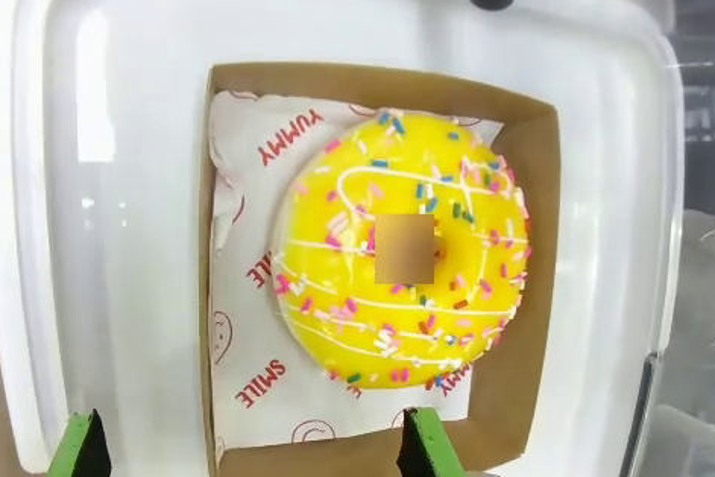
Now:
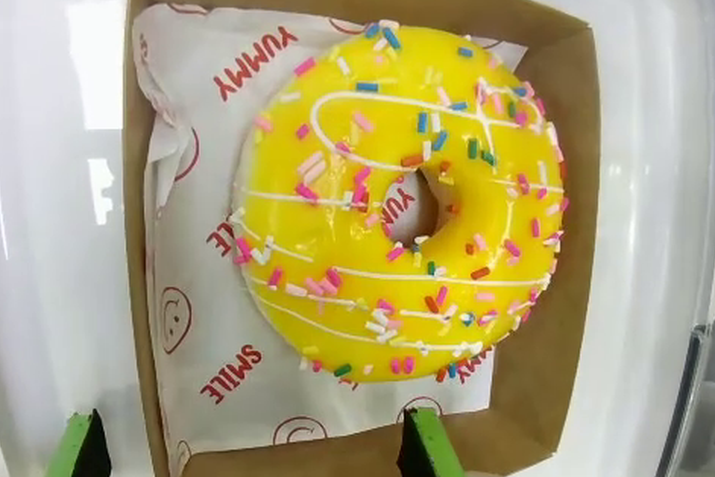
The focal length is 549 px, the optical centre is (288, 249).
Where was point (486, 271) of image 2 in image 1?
[465, 303]
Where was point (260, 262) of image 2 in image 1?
[295, 293]
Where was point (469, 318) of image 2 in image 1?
[452, 339]
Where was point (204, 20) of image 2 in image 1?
[254, 103]
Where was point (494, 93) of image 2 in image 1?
[474, 168]
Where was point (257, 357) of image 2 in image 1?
[281, 370]
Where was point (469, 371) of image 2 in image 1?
[451, 386]
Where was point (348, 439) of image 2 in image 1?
[352, 440]
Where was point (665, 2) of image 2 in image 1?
[628, 75]
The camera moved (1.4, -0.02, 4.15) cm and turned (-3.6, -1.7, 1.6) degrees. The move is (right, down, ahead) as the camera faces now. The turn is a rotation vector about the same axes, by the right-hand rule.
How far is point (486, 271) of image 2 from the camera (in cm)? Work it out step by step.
Same point in image 1: (465, 303)
Lens distortion: too large to triangulate
Depth ≈ 13.5 cm
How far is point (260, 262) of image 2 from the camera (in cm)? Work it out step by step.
Same point in image 1: (295, 293)
Lens distortion: small
With the camera's turn undone = (295, 293) rotated by (3.6, 1.7, -1.6) degrees = (312, 258)
Disparity in x = 312 − 260 = 52 px
Pixels from centre = 312 − 288 = 24 px
Depth = (focal length × move right − pixels from centre × move ahead) ÷ disparity = (549 × 1.4 − 24 × 4.15) ÷ 52 = (768.6 − 99.6) ÷ 52 = 669 ÷ 52 = 12.9 cm
